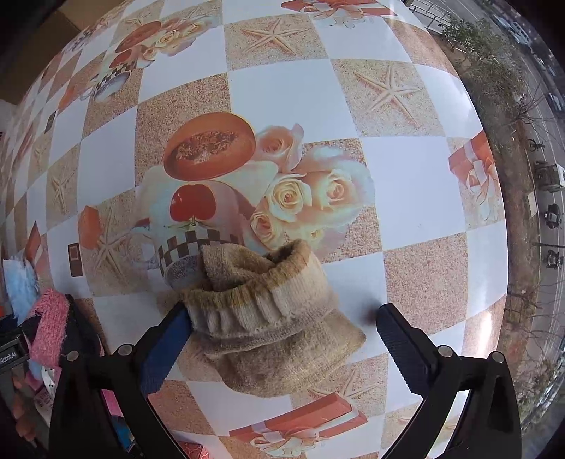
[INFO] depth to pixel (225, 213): 4.2 inches
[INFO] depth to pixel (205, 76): 4.0 inches
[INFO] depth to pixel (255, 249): 4.3 inches
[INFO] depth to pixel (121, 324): 4.3 inches
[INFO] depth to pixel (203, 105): 4.1 inches
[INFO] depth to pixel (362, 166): 4.2 inches
